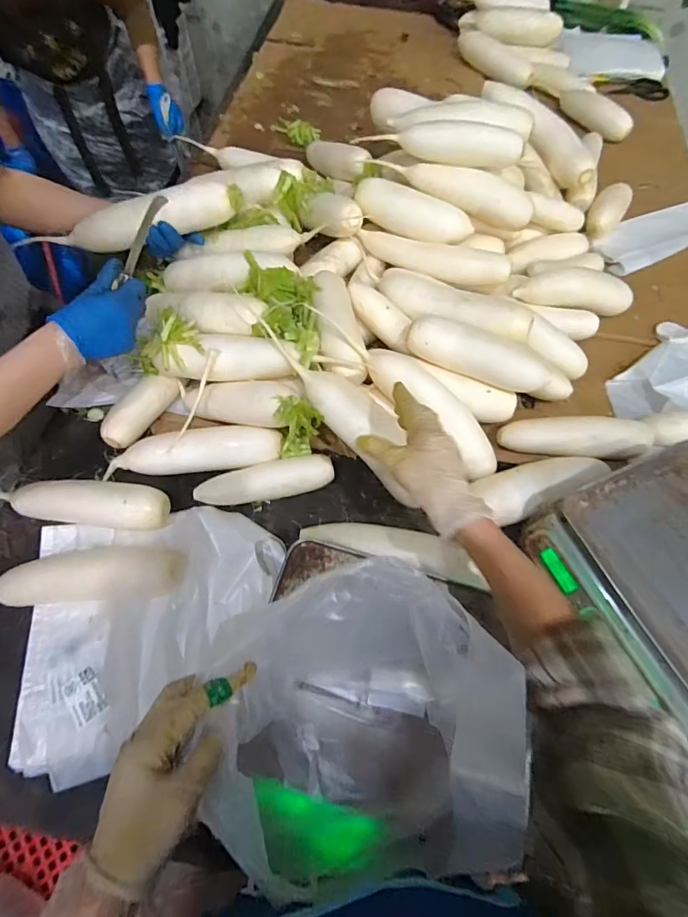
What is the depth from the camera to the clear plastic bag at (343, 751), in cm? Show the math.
Edge pixels: (361, 560), (358, 889)
Physical span parallel to the image plane ~ 29.1 cm
Span in pixels = sqrt((361 - 358)**2 + (889 - 560)**2) = 329 px
Focal length ~ 430 px
Distance from the camera = focal length * physical span / span in pixels = 430 * 29.1 / 329 = 38.0 cm
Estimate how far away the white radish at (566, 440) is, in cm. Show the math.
Edge pixels: (496, 437), (654, 437)
Physical span parallel to the image plane ~ 25.0 cm
Span in pixels = 654 - 496 = 158 px
Distance from the camera = focal length * physical span / span in pixels = 430 * 25.0 / 158 = 68.0 cm
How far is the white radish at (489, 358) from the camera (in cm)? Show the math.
Edge pixels: (408, 329), (572, 389)
Physical span parallel to the image plane ~ 27.7 cm
Span in pixels = sqrt((572 - 408)**2 + (389 - 329)**2) = 175 px
Distance from the camera = focal length * physical span / span in pixels = 430 * 27.7 / 175 = 68.1 cm
